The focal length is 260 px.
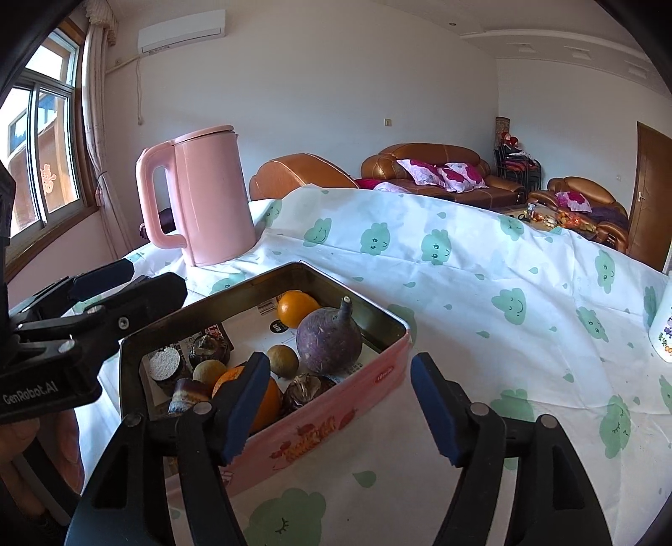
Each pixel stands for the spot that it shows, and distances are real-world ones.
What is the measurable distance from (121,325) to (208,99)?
8.105 ft

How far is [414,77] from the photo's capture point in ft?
7.45

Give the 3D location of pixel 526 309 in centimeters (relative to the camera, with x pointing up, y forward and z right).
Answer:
(-2.3, 23.6, 21.1)

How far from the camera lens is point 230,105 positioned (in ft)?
5.57

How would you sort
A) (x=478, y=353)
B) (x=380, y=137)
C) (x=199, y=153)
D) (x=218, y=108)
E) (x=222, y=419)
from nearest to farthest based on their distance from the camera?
(x=222, y=419)
(x=478, y=353)
(x=199, y=153)
(x=218, y=108)
(x=380, y=137)

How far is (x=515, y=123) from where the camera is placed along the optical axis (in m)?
2.88

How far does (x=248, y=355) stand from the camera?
214 mm

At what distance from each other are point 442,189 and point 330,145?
1.19 m

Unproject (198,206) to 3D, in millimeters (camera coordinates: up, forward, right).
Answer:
(126, 335, -214)

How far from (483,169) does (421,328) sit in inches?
146.29

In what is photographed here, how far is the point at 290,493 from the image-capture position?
0.12m

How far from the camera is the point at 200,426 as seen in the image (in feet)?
0.20

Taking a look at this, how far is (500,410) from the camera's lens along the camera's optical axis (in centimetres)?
14.7

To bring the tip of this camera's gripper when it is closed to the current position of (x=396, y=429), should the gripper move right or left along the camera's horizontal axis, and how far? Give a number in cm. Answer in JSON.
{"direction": "right", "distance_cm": 3.7}

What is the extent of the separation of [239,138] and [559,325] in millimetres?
2473

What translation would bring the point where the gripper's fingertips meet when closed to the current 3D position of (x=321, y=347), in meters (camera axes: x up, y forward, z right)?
(-0.002, 0.040, -0.013)

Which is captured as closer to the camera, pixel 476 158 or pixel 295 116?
pixel 295 116

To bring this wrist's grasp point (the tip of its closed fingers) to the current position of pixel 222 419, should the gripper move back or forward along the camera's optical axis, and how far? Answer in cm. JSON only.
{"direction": "back", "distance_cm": 6.1}

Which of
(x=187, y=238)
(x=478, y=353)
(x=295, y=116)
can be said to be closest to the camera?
(x=478, y=353)

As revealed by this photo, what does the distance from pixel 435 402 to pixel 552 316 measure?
0.805ft

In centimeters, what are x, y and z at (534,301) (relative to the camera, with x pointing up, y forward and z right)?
(-1.4, 24.0, 22.9)

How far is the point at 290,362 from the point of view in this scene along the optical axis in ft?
0.61

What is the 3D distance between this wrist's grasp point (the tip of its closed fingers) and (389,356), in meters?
0.04

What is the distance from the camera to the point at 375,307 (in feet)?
0.62

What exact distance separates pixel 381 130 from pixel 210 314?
115.98 inches

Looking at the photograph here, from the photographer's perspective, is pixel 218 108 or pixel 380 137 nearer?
pixel 218 108

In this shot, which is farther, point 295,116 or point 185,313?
point 295,116
